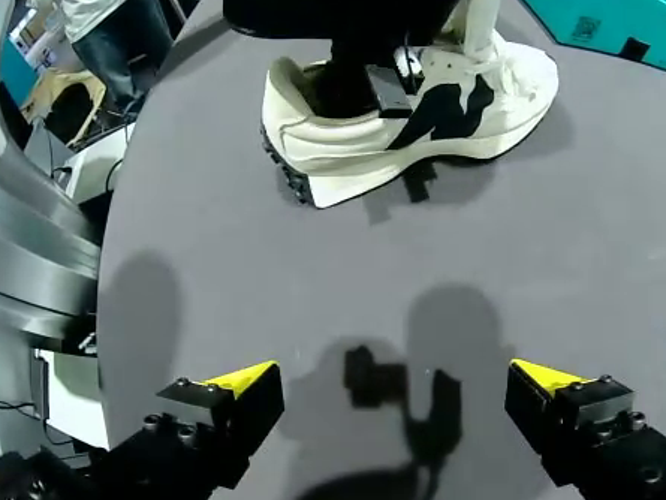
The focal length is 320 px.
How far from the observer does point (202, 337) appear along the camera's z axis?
0.258 meters

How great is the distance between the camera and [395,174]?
0.846 feet

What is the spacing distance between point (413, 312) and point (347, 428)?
0.104m

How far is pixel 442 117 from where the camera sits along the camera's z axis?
21.1 cm

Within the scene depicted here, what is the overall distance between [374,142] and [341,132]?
26 millimetres

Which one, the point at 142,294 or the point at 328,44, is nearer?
the point at 142,294

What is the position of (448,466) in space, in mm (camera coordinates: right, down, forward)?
(79, 165, 187)

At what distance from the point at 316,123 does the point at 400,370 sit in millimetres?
184

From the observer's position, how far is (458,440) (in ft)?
0.631

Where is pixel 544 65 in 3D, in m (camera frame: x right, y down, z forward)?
(0.196, -0.186, 0.221)

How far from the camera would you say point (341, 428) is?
213 mm

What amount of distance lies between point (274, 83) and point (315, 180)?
0.088m

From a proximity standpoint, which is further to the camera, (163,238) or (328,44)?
(328,44)

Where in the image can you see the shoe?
(410,120)

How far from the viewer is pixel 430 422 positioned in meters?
0.202

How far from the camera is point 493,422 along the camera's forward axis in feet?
0.625

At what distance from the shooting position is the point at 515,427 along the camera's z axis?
0.184 metres

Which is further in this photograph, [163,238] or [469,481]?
[163,238]
